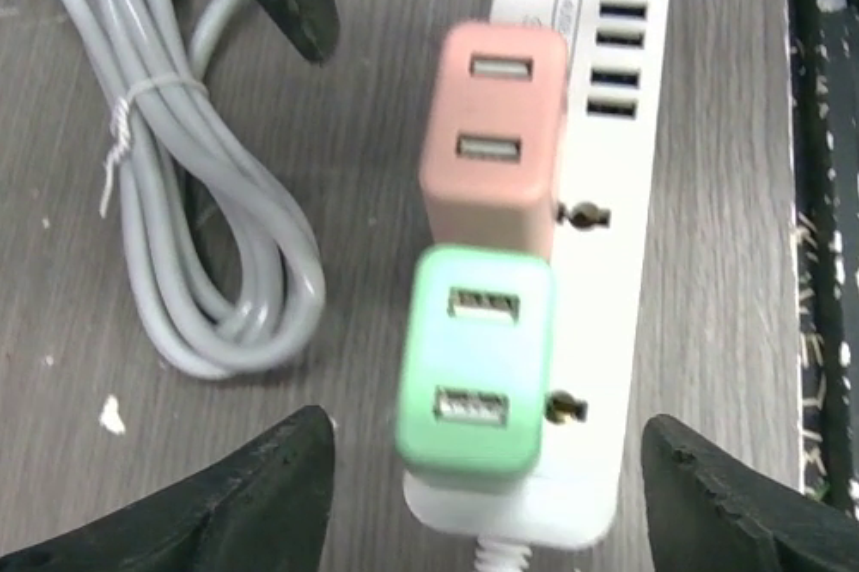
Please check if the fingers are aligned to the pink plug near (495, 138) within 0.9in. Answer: No
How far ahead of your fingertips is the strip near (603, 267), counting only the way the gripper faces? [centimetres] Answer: Looks like 4.8cm.
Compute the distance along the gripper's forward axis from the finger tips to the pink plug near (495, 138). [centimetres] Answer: Roughly 3.9cm.
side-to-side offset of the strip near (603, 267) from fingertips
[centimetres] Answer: 2.8cm right, approximately.
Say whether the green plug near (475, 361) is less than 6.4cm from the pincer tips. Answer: Yes
